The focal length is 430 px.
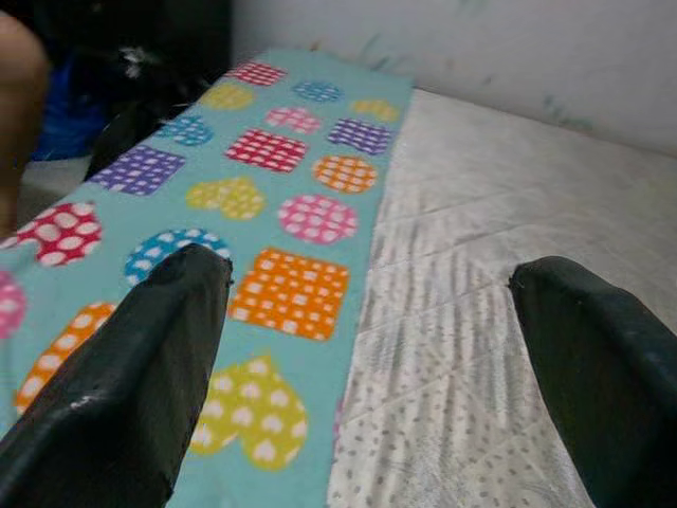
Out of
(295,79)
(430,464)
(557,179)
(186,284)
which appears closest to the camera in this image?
(186,284)

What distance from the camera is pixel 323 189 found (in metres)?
0.764

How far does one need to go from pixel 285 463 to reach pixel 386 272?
30.9 centimetres

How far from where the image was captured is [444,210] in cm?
79.5

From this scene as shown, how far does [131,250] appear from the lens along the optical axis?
1.891 feet

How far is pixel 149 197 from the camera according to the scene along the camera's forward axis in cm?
66.5

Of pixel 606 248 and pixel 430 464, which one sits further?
pixel 606 248

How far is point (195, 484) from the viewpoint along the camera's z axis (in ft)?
1.228

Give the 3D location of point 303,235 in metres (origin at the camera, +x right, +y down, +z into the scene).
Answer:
(-0.053, -0.022, 0.661)

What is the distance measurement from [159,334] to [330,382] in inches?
17.14

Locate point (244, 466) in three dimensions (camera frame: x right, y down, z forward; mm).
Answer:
(-86, 199, 397)

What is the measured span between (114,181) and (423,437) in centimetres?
58.1

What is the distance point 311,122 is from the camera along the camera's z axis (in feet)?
3.124

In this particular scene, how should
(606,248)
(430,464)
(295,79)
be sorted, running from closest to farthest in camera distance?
(430,464), (606,248), (295,79)

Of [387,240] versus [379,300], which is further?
[387,240]

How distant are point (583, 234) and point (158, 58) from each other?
1022 mm

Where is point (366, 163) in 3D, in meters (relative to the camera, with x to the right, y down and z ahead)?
(0.057, -0.172, 0.865)

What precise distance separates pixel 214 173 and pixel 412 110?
596 mm

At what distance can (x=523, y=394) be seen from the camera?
1.692 ft

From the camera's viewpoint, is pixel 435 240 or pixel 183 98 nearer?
pixel 435 240

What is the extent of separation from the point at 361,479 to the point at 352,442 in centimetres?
3.6

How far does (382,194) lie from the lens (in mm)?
795

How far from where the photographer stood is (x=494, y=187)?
0.891 meters
